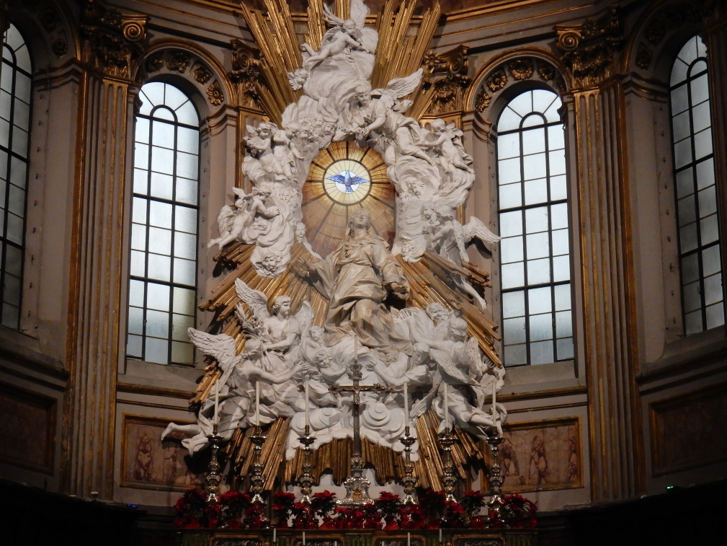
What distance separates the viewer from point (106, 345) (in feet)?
59.4

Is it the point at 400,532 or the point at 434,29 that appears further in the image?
the point at 434,29

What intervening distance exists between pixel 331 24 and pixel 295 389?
5.43 metres

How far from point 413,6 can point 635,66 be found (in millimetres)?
3302

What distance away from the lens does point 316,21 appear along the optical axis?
20.1 metres

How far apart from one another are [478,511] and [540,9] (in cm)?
724

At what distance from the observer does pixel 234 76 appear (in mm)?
20142

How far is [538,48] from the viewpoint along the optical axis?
66.0ft

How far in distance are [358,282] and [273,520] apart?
327 centimetres

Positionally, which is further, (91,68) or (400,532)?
(91,68)

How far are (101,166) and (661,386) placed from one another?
783 cm

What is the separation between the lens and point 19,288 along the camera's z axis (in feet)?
58.4

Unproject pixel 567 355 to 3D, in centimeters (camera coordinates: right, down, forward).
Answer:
(276, 112, 1903)

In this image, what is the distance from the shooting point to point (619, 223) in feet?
61.5

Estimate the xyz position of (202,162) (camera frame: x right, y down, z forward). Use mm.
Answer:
(-2292, -1573, 20111)

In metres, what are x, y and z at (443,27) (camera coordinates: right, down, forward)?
(1.17, -3.60, 20.61)

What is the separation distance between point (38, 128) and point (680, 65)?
28.5ft

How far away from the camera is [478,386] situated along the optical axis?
18.0 m

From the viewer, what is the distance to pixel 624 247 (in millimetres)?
18590

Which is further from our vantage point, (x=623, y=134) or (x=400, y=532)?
(x=623, y=134)

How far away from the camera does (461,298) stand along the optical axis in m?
18.9
